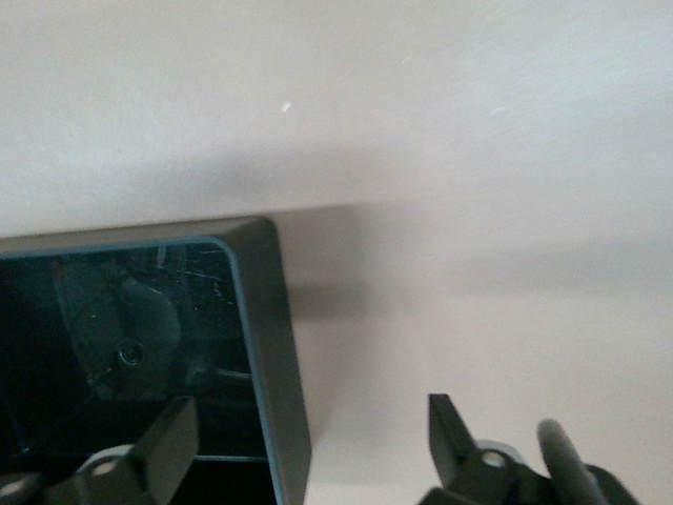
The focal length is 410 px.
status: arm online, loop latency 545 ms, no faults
Input: Compute the depth of the surface at (40, 391) in camera coordinates. Give it in inches. Say it as you would aloud.
Output: fifteen inches
Input: Of the two, the box wall at (272, 347) and the surface at (248, 278), which one is farther back?
Output: the box wall at (272, 347)
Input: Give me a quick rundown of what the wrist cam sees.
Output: A dark, glossy-sided box-like object sits at the lower left on a plain pale surface, casting a soft shadow to its right. Black gripper parts poke in along the bottom edge. The rest of the surface looks mostly empty apart from a few tiny pale specks.
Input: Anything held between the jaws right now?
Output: No, nothing is visibly held between the jaws.
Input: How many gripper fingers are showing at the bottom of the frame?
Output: Two gripper fingers are showing.
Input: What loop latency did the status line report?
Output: 545 ms
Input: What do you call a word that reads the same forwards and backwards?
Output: A palindrome
